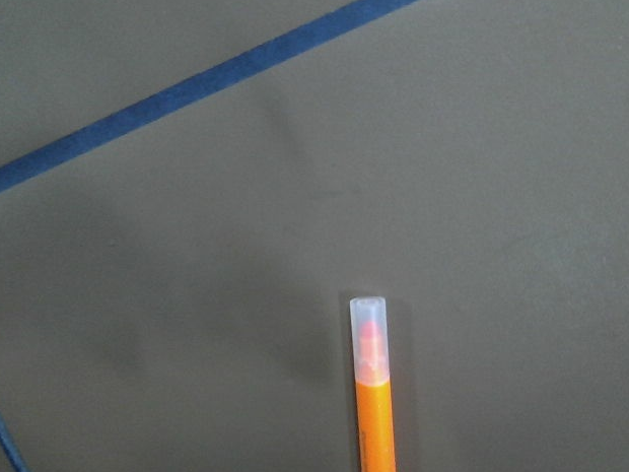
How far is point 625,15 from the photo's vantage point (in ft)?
0.638

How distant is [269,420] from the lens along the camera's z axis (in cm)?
22.4

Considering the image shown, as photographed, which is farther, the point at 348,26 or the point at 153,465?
the point at 153,465

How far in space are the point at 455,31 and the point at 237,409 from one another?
0.195 meters

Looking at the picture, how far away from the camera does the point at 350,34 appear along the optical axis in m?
0.200

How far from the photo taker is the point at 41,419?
0.230 meters

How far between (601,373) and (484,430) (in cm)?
5.9

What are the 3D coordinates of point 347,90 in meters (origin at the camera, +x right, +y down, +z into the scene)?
(0.014, -0.062, 0.203)

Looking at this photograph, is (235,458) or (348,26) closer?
(348,26)

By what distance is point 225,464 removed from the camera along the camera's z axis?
22.8 cm

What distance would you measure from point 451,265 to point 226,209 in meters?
0.104

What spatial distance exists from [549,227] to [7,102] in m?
0.246

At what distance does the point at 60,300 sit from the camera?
221 millimetres

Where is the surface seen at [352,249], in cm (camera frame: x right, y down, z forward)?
(1.7, 0.6, 21.2)

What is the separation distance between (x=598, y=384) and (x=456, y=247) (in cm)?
9.2

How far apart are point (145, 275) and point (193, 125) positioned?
7.2 centimetres

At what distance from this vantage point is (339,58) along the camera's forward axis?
201 millimetres

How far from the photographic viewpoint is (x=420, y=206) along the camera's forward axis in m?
0.208

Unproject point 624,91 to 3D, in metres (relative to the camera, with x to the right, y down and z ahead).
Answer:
(0.130, -0.061, 0.198)

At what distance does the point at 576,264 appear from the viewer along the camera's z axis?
0.209 meters
